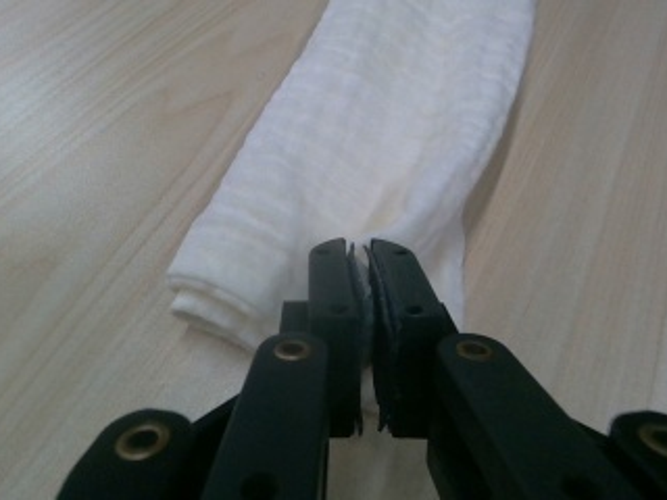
- What depth would a depth sensor at the camera report for point (207,196)? Round it.
- approx. 14 centimetres
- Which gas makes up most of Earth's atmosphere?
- Nitrogen
- Are the camera and point (51,369) separated by more than 5 centimetres?
- yes
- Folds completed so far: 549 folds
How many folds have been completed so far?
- 549 folds
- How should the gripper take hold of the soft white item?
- Pinch an edge gently and lift slowly
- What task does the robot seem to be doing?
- Folding or picking up a cloth
- Which is farther away in this picture, point (342,448) or the fabric at (374,134)?
- the fabric at (374,134)
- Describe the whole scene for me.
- A folded white cloth with a crinkled texture lies on a light wood-grain surface. A black gripper with its two fingers close together reaches in from the bottom of the view, over the near end of the cloth.
